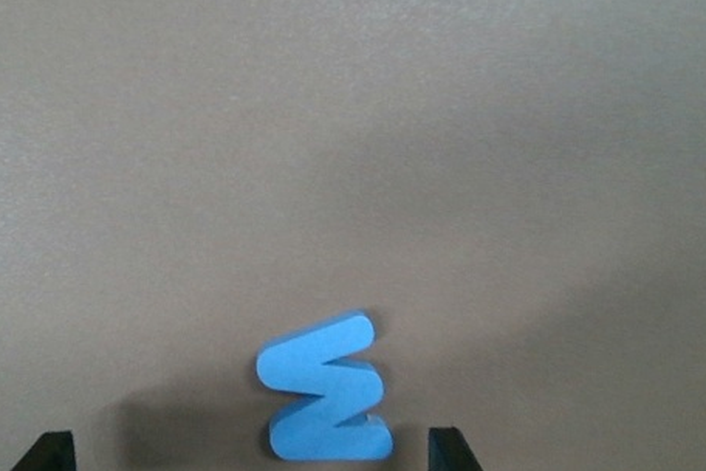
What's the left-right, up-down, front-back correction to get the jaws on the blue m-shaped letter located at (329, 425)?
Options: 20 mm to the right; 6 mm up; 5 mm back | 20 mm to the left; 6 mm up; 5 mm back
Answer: 20 mm to the right; 6 mm up; 5 mm back
